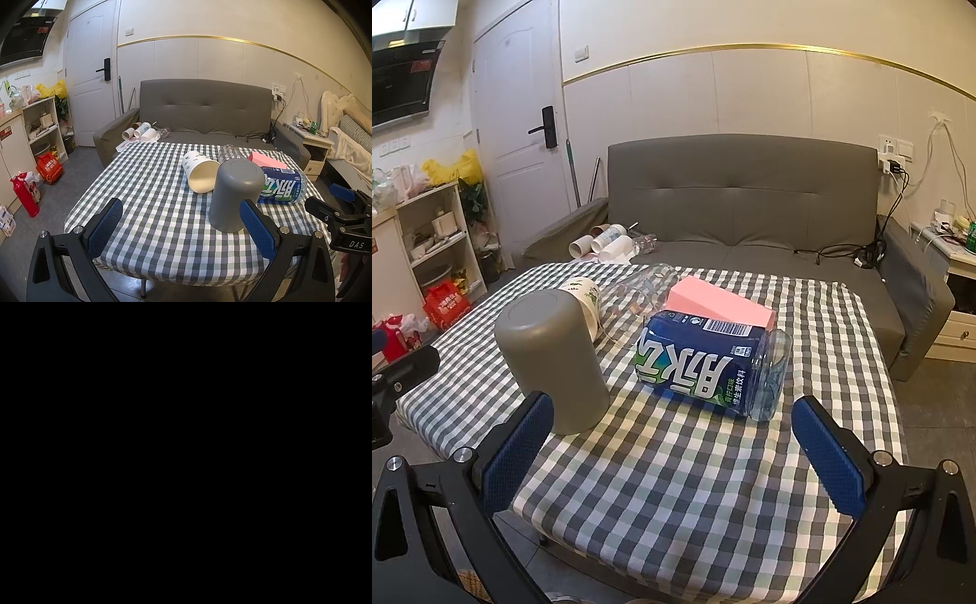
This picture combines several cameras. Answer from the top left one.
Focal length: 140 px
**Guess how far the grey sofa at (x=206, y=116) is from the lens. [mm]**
The camera is 1113 mm from the grey sofa at (x=206, y=116).

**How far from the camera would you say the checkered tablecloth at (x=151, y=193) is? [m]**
Approximately 0.279 m.

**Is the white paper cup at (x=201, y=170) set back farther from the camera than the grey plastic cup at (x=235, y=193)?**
yep

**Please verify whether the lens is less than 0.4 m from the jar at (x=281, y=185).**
yep

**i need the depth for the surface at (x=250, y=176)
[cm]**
Roughly 16.3 cm.

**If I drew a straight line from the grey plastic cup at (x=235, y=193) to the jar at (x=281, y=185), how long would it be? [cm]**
12.9 cm

